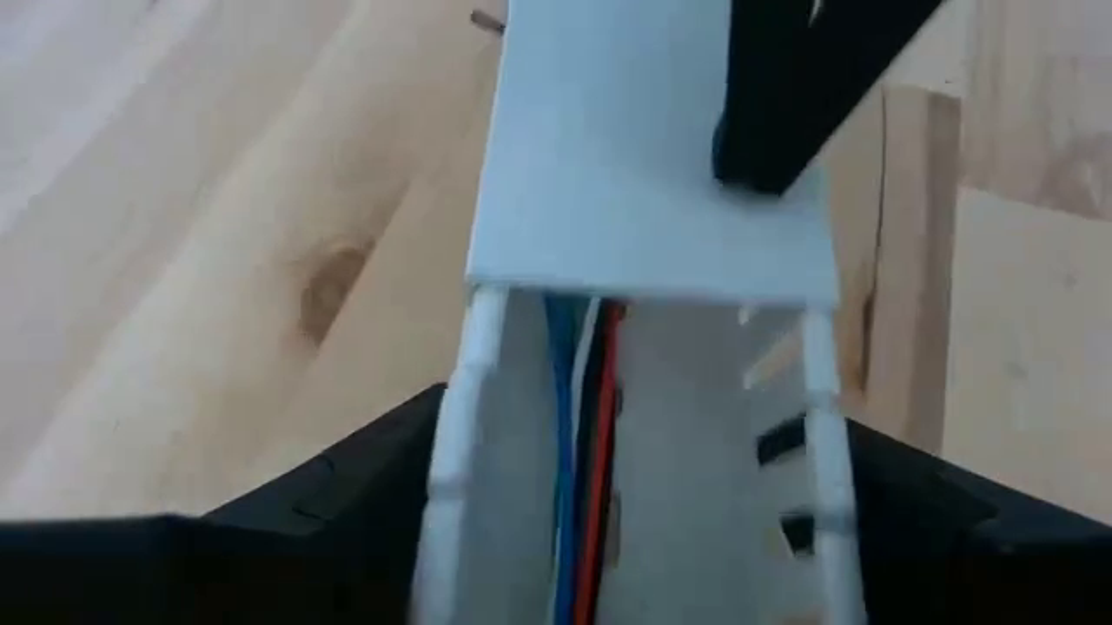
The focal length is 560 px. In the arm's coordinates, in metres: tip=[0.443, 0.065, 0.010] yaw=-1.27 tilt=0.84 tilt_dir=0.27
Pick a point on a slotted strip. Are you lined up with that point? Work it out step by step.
Slotted strip: pixel (688, 460)
Spot straight below the gripper: (610, 421)
Gap right in the picture: about 0.015 m
Gap up in the picture: about -0.007 m
Picture right, in the arm's axes = (cos(yaw), sin(yaw)) = (cos(-1.27), sin(-1.27)) = (0.296, -0.955)
Picture up, in the arm's axes = (-sin(yaw), cos(yaw)) = (0.955, 0.296)
Move = gap right * picture right + gap up * picture up = 0.015 * (0.296, -0.955) + (-0.007) * (0.955, 0.296) = (-0.002, -0.016) m
New position = tip + move = (0.443, 0.065) + (-0.002, -0.016) = (0.441, 0.049) m
Length of the move = sqrt((-0.002)^2 + (-0.016)^2) = 0.016 m
Lined up (within 0.02 m)? 0.016 < 0.02, so yes
